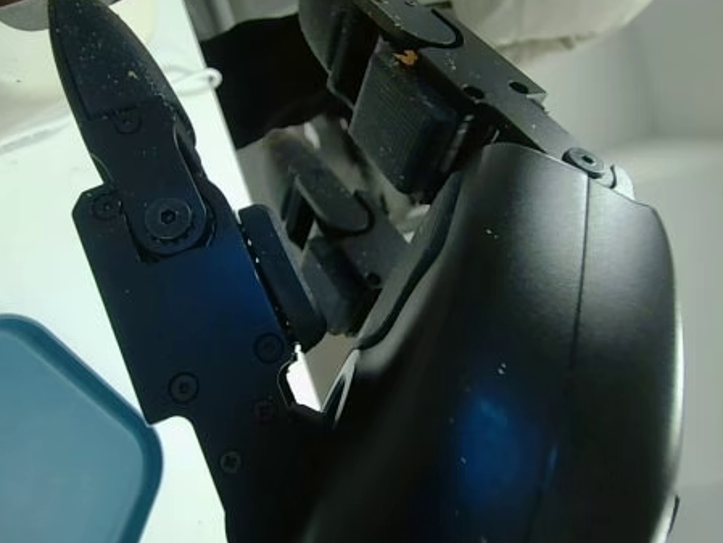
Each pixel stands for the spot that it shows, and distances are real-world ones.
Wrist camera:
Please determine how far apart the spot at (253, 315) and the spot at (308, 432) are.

~1.9 cm

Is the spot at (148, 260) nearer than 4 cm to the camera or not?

No

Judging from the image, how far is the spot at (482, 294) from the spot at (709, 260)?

~342.8 cm

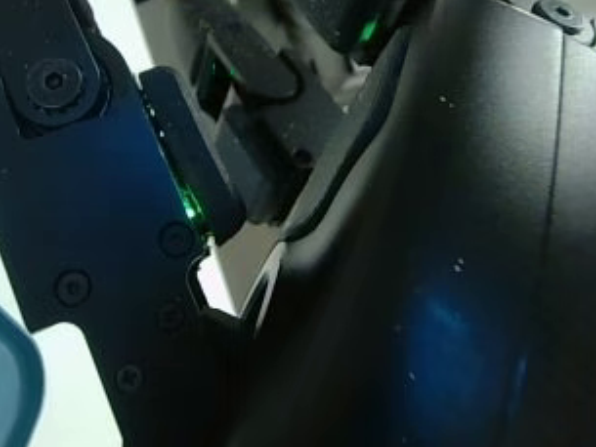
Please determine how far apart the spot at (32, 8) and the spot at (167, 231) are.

~3.5 cm

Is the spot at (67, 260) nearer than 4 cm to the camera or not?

No

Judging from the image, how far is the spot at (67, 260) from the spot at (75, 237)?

~0.3 cm

